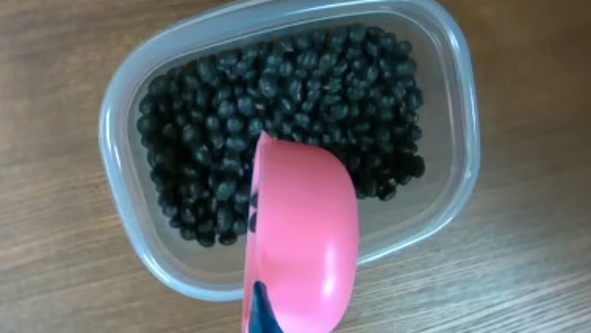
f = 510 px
Say the depth of point 191,188.
The depth of point 191,188 is 23.7 centimeters.

Tell me how far into the scene point 118,103 sits, measured from the camera.
The estimated depth of point 118,103 from the camera is 19.1 centimeters.

From the camera, how far is point 424,218?
Seen from the camera, point 424,218 lies at a depth of 23.8 centimeters.

Estimate how far point 490,152 lies from point 376,77 in the physical scene.
Point 490,152 lies at a distance from point 376,77 of about 11.7 centimeters.

Is point 490,152 farther from the camera than point 72,279, or is it the other way around?
In this photo, of point 490,152 and point 72,279, the more distant one is point 490,152.

Depth to point 44,286, please.
The camera's distance to point 44,286 comes out to 26.7 centimeters.

